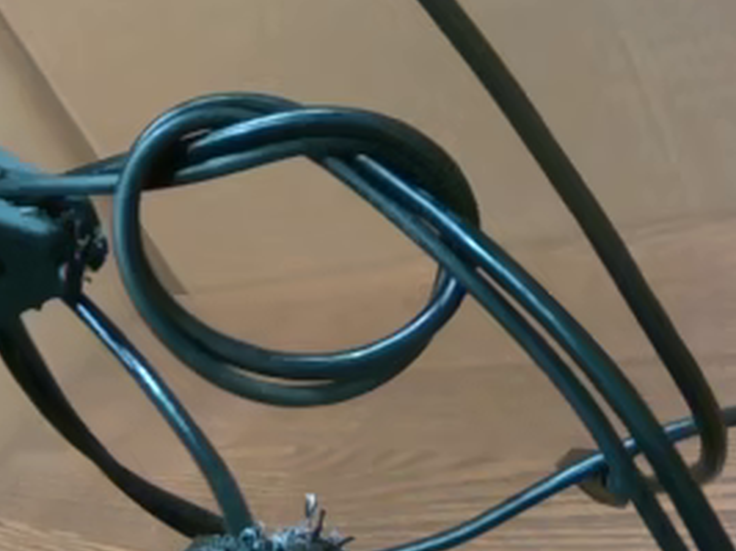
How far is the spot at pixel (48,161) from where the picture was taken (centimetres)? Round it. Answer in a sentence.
Its depth is about 108 cm.

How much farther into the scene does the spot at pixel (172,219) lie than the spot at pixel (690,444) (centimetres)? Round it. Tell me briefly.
Around 55 cm, I think.

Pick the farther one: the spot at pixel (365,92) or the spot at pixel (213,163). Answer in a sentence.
The spot at pixel (365,92) is the farther one.

